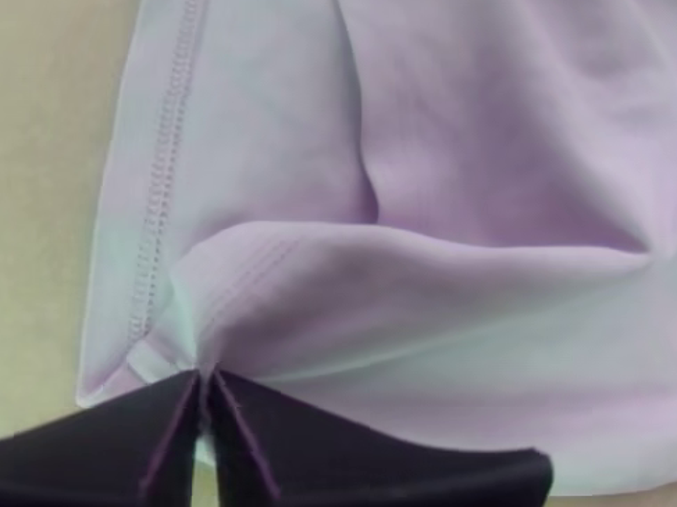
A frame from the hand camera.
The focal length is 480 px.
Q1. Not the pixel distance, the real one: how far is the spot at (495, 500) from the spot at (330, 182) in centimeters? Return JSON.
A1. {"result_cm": 9.4}

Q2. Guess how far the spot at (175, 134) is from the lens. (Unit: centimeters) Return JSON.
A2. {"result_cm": 11.4}

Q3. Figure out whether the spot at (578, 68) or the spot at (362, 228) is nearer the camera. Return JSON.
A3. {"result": "spot at (362, 228)"}

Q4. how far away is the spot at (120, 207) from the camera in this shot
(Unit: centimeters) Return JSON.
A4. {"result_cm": 11.1}

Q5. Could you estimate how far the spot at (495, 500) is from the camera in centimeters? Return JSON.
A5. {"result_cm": 4.4}

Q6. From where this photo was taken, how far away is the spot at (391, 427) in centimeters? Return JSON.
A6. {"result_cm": 13.2}

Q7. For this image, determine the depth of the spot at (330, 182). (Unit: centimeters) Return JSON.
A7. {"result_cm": 12.5}

